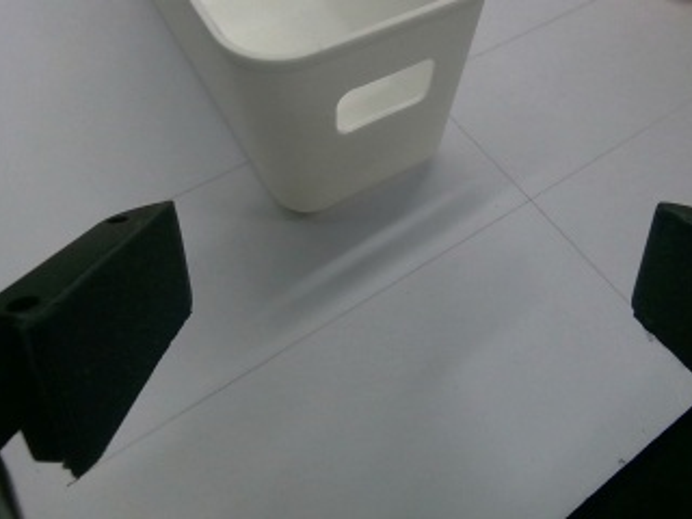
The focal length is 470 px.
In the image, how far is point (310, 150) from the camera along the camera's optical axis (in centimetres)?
17.4

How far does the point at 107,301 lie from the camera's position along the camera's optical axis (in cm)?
7.1

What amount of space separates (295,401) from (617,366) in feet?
0.426

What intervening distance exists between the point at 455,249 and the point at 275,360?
0.091 metres

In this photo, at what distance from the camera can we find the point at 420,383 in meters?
0.183

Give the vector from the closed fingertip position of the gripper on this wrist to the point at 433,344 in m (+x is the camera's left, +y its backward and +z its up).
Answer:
(-0.023, -0.083, -0.039)

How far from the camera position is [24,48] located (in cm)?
27.6

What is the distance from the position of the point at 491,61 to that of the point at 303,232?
0.152 m

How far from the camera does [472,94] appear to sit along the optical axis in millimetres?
252

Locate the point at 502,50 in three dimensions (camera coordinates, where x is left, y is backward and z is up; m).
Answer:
(-0.092, -0.267, 0.122)

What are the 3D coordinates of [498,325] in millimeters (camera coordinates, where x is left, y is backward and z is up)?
(-64, -192, -28)

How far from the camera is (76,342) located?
6.5cm

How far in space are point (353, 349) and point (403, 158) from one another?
88 millimetres

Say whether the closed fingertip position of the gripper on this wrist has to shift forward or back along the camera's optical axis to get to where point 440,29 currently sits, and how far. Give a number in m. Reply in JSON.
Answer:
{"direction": "forward", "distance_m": 0.044}

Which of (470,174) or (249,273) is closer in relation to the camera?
(249,273)

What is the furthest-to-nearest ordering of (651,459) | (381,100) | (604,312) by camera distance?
(381,100), (604,312), (651,459)

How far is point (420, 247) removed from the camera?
21.0 centimetres

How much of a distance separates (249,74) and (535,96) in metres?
0.175

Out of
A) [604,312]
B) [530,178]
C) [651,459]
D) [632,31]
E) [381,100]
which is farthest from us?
[632,31]

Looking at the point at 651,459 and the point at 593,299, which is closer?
the point at 651,459

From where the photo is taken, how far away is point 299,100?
0.149m

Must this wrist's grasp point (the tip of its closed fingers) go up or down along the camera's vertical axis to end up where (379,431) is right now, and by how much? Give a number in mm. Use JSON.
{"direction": "down", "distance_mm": 69}

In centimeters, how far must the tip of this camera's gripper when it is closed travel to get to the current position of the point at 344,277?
9.9

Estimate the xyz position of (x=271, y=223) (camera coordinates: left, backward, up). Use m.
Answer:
(0.034, -0.218, 0.016)

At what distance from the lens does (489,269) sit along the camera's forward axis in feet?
0.670

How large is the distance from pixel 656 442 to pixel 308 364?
0.447 ft

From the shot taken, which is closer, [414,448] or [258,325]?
[414,448]
